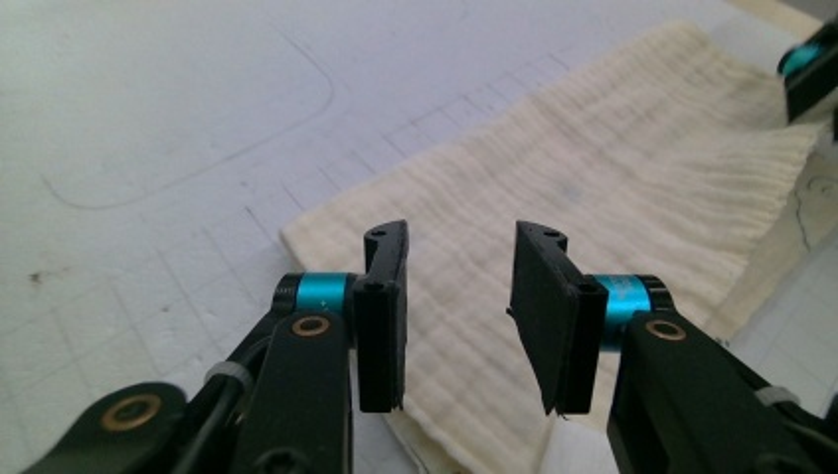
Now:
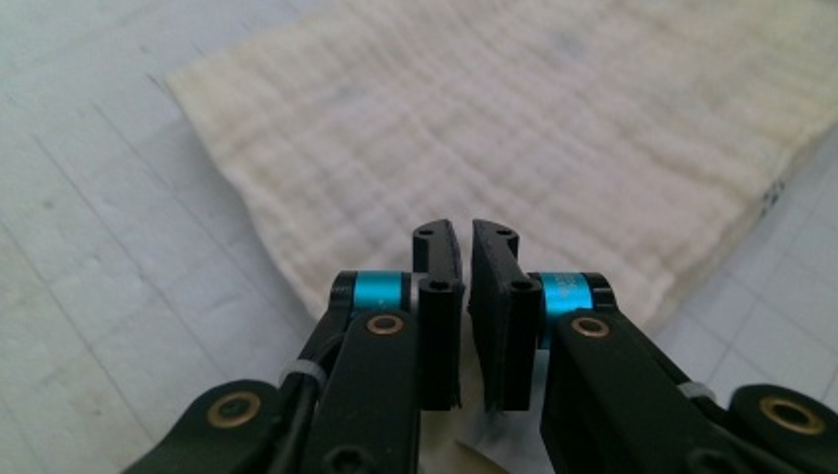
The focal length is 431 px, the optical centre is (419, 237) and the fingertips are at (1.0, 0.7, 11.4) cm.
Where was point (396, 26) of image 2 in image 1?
[441, 184]
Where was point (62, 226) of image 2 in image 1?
[175, 328]
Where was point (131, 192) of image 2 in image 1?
[227, 305]
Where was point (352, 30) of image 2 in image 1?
[411, 190]
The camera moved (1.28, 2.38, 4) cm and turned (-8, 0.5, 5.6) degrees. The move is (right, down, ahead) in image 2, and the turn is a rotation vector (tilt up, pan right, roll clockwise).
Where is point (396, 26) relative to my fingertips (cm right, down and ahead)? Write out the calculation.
Match in image 1: (441, 184)
Lens distortion: small
Corrected for the turn = (441, 184) rotated by (8, -0.5, -5.6) degrees = (429, 120)
Shift in y = 120 - 26 = 94 px
Pixels from centre = 120 - 237 = -117 px
Depth = (focal length × move down - pixels from centre × move ahead) / shift = (431 × 2.38 - (-117) × 4) / 94 = (1025.78 - (-468)) / 94 = 1493.78 / 94 = 15.9 cm
Right of the camera = (x - centre x) × depth / focal length = (396 - 419) × 15.9 / 431 = -0.8 cm
Down from the camera = (y - centre y) × depth / focal length = (26 - 237) × 15.9 / 431 = -7.8 cm
Offset = (right, down, depth) - fingertips = (-0.8, -7.8, 15.9) - (1.0, 0.7, 11.4) = (-1.8, -8.5, 4.5) cm
Between the fingers? no
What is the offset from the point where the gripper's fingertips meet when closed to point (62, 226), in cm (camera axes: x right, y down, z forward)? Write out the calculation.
Match in image 1: (175, 328)
Lens distortion: small
Corrected for the turn = (175, 328) rotated by (8, -0.5, -5.6) degrees = (183, 290)
Shift in x = 183 - 62 = 121 px
Pixels from centre = 183 - 419 = -236 px
Depth = (focal length × move right - pixels from centre × move ahead) / shift = (431 × 1.28 - (-236) × 4) / 121 = (551.68 - (-944)) / 121 = 1495.68 / 121 = 12.4 cm
Right of the camera = (x - centre x) × depth / focal length = (62 - 419) × 12.4 / 431 = -10.3 cm
Down from the camera = (y - centre y) × depth / focal length = (226 - 237) × 12.4 / 431 = -0.3 cm
Offset = (right, down, depth) - fingertips = (-10.3, -0.3, 12.4) - (1.0, 0.7, 11.4) = (-11.3, -1.0, 1.0) cm
Between the fingers? no
